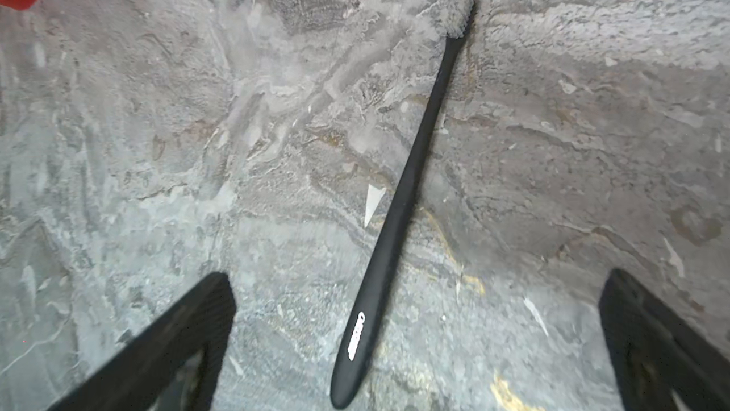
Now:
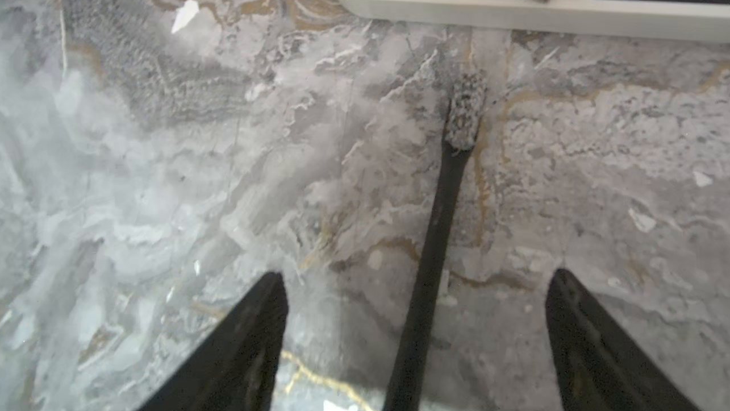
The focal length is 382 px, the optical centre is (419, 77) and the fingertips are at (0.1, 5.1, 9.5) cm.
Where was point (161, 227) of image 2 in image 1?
[293, 87]
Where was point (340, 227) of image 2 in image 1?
[386, 88]
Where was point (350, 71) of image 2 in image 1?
[401, 0]
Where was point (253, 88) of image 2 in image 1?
[347, 11]
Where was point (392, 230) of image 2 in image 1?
[415, 90]
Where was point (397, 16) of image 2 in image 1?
out of view
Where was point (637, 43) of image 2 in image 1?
out of view
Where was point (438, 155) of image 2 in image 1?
[444, 46]
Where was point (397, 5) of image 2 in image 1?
out of view
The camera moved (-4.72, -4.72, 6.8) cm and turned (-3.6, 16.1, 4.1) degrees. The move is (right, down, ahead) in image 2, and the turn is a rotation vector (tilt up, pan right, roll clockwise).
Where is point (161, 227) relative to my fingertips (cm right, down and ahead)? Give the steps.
In image 1: (293, 87)
Lens distortion: small
Without the rotation = (293, 87) rotated by (3.6, -16.1, -4.1) degrees = (158, 77)
Shift in y = 77 - 227 = -150 px
Pixels from centre = 77 - 77 = 0 px
Depth = (focal length * move down - pixels from centre * move ahead) / shift = (382 * (-4.72) - 0 * 6.8) / (-150) = (-1803.04 - 0) / (-150) = -1803.04 / (-150) = 12.0 cm
Right of the camera ~ -8.1 cm
Down from the camera ~ 4.4 cm
Offset = (right, down, depth) - fingertips = (-8.1, 4.4, 12.0) - (0.1, 5.1, 9.5) = (-8.2, -0.7, 2.5) cm
Between the fingers? no
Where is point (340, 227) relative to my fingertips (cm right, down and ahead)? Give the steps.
In image 1: (386, 88)
Lens distortion: small
Without the rotation = (386, 88) rotated by (3.6, -16.1, -4.1) degrees = (272, 70)
Shift in y = 70 - 227 = -157 px
Pixels from centre = 70 - 77 = -7 px
Depth = (focal length * move down - pixels from centre * move ahead) / shift = (382 * (-4.72) - (-7) * 6.8) / (-157) = (-1803.04 - (-47.6)) / (-157) = -1755.44 / (-157) = 11.2 cm
Right of the camera ~ -2.3 cm
Down from the camera ~ 4.1 cm
Offset = (right, down, depth) - fingertips = (-2.3, 4.1, 11.2) - (0.1, 5.1, 9.5) = (-2.4, -1.0, 1.7) cm
Between the fingers? no
